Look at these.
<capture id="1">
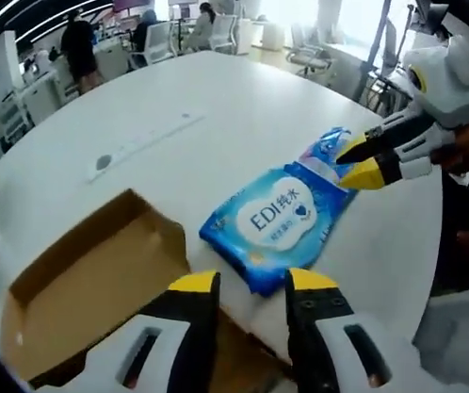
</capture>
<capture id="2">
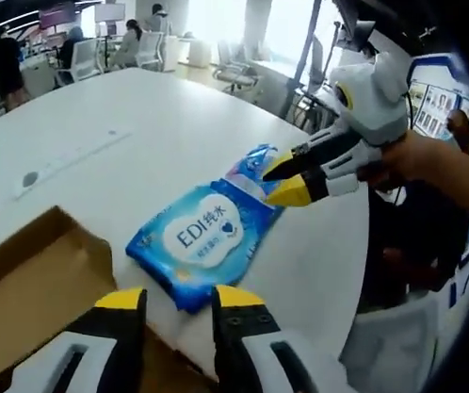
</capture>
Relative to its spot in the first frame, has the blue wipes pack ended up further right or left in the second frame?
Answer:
Left.
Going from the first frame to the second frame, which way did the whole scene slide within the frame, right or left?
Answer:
Left.
